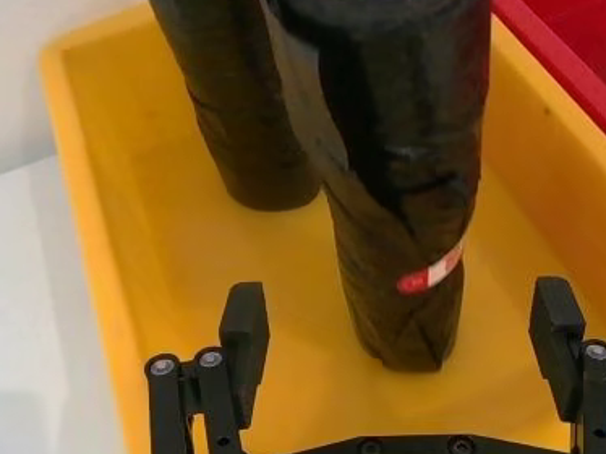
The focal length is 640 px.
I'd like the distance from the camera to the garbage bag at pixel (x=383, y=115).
Approximately 13.1 centimeters
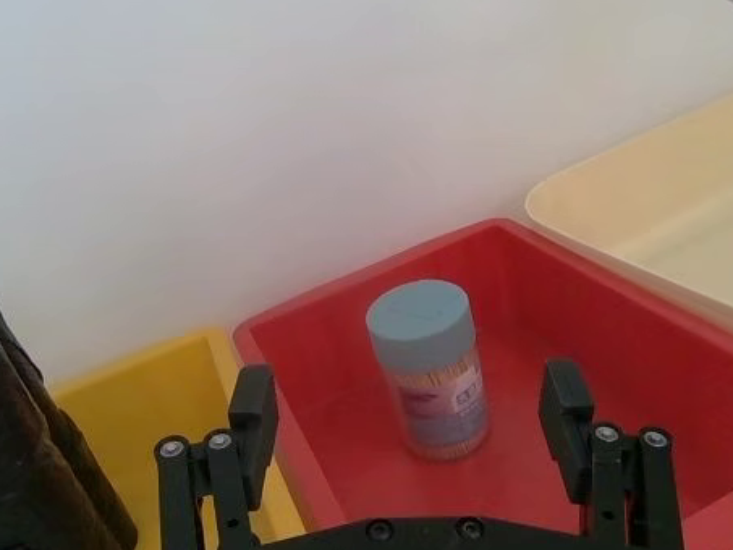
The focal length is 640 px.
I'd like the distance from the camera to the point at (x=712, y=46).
Approximately 51.3 centimeters
